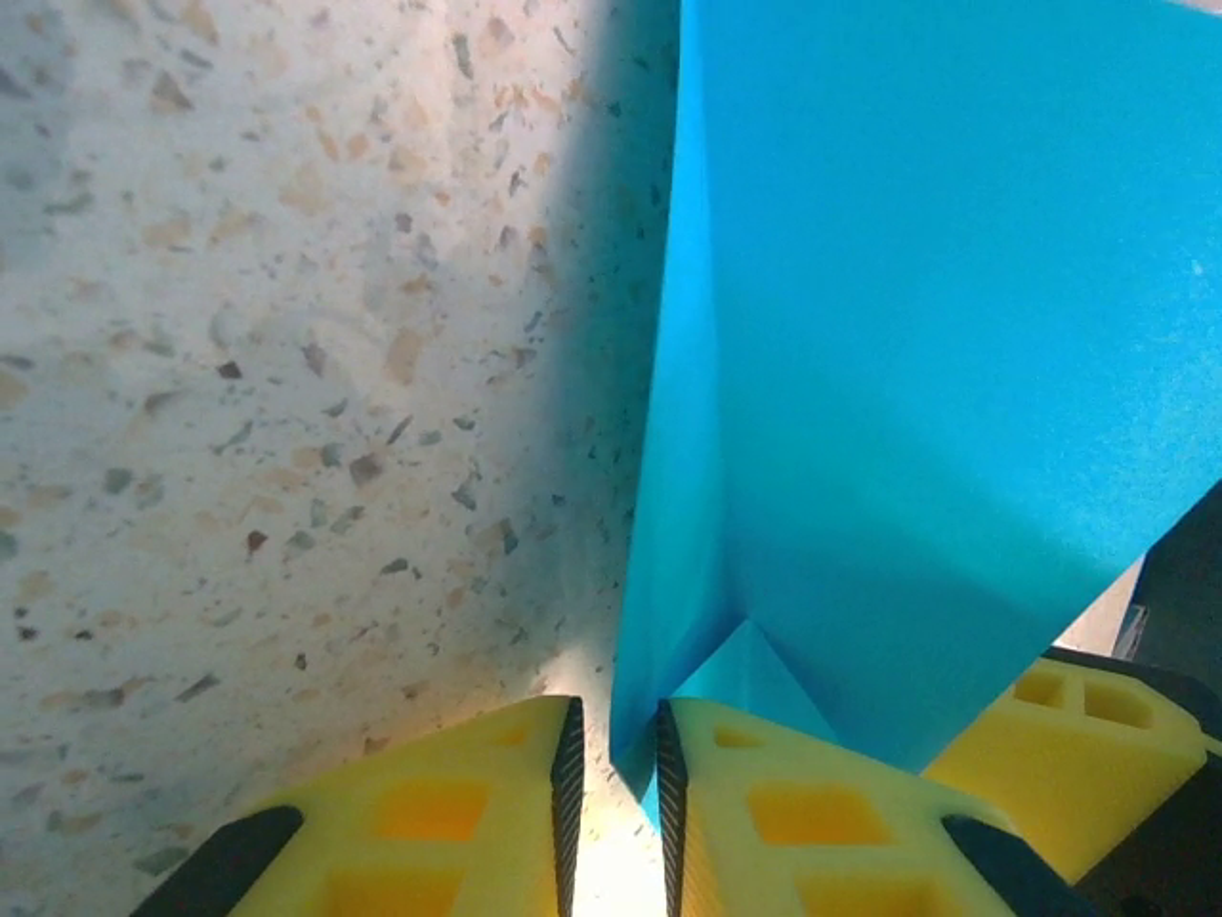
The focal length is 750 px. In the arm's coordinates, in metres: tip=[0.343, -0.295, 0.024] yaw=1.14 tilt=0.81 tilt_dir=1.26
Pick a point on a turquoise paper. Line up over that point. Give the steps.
Turquoise paper: pixel (936, 405)
Going straight down, the gripper lands at: (613, 725)
Gap right in the picture ≈ 0.038 m
Gap up in the picture ≈ 0.037 m
Picture right, in the arm's axes = (cos(yaw), sin(yaw)) = (cos(1.14), sin(1.14)) = (0.418, 0.909)
Picture up, in the arm's axes = (-sin(yaw), cos(yaw)) = (-0.909, 0.418)
Move = gap right · picture right + gap up · picture up = 0.038 · (0.418, 0.909) + 0.037 · (-0.909, 0.418) = (-0.018, 0.050) m
New position = tip + move = (0.343, -0.295) + (-0.018, 0.050) = (0.325, -0.245) m
Length of the move = √((-0.018)² + 0.050²) = 0.053 m
Already lined up (within 0.02 m)? 0.053 ≥ 0.02, so no
